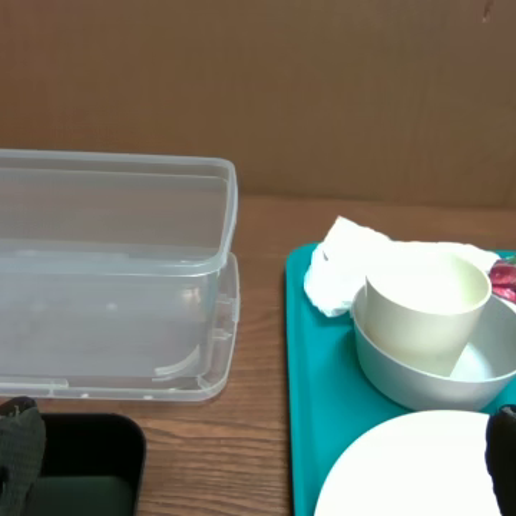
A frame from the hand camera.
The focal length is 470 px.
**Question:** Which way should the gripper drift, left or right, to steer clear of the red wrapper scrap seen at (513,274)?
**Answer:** Left

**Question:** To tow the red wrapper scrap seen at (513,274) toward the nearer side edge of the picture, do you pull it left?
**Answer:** No

